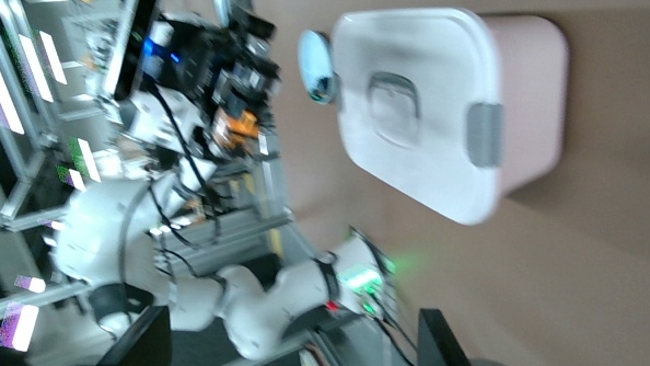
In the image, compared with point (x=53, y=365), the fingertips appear higher.
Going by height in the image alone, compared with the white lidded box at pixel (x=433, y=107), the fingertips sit lower.
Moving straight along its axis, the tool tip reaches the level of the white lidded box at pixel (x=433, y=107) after 31.3 cm.
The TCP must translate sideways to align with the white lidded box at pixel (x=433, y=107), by 13.2 cm right.
